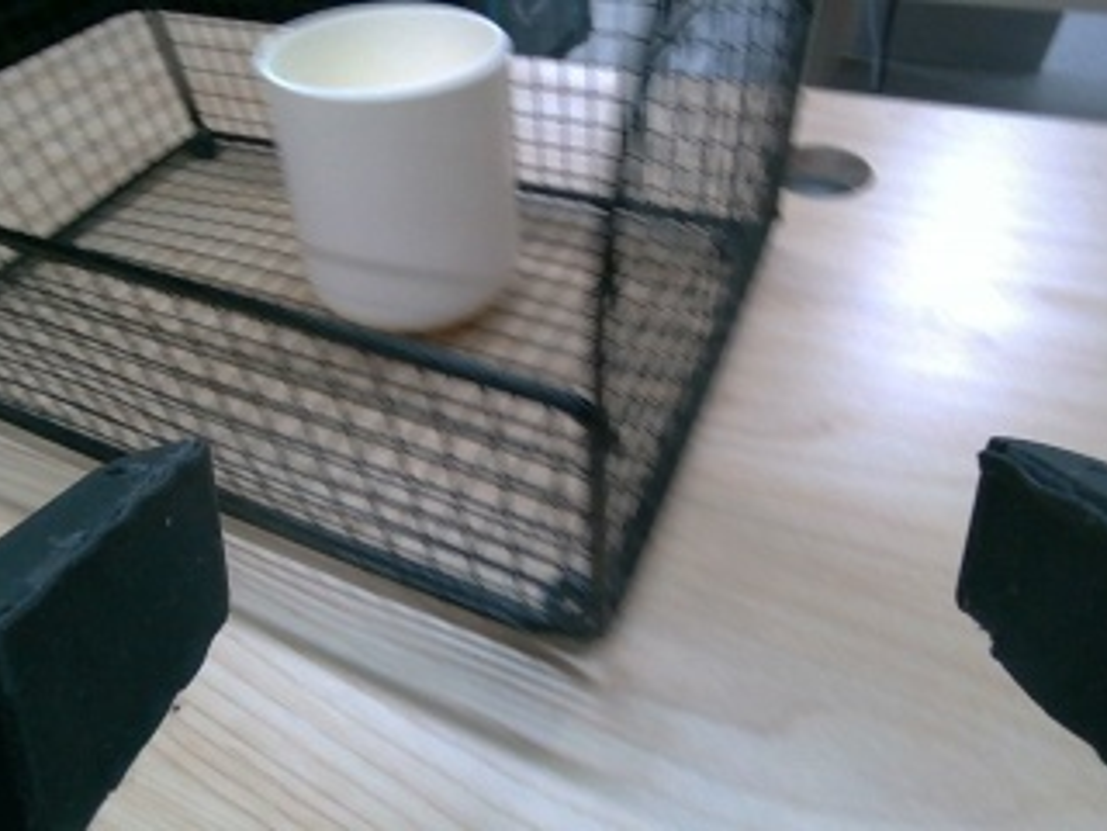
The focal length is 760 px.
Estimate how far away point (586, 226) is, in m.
0.34
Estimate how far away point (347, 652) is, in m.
0.21
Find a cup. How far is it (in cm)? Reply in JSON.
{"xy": [392, 164], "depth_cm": 23.1}
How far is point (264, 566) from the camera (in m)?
0.23
